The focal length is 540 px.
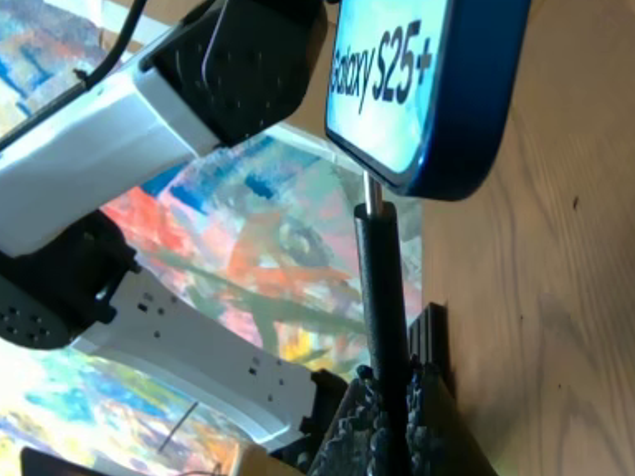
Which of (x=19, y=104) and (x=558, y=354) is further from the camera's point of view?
(x=19, y=104)

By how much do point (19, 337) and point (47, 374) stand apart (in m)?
1.40

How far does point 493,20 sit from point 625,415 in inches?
14.49

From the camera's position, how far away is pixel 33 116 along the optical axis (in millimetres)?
311

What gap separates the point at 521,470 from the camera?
0.42 meters

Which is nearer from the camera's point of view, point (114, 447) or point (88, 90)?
point (88, 90)

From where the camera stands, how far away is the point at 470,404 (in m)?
0.53

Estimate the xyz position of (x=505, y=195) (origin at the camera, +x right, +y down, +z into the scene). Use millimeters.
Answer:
(227, -51, 626)

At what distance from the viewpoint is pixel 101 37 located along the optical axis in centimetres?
92.4

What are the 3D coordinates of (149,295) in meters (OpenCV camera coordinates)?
(-0.128, 0.044, 0.436)

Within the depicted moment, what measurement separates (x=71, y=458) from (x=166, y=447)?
38.8 centimetres

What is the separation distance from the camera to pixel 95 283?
415mm

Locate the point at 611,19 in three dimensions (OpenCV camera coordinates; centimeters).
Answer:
(31.4, -23.5, 53.2)

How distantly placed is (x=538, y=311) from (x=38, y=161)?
1.320 ft

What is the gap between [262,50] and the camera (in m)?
0.23

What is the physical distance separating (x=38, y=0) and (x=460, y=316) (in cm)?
83.0

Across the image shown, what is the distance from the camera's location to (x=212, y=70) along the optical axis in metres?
0.24

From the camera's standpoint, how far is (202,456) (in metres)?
1.79

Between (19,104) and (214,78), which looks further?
(19,104)

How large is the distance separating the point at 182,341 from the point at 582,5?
582mm

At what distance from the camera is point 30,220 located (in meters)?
0.34

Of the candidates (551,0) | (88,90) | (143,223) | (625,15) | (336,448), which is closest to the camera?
(336,448)

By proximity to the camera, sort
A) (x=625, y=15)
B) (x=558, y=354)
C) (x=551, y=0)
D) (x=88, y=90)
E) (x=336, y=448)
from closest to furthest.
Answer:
(x=336, y=448) < (x=88, y=90) < (x=558, y=354) < (x=625, y=15) < (x=551, y=0)
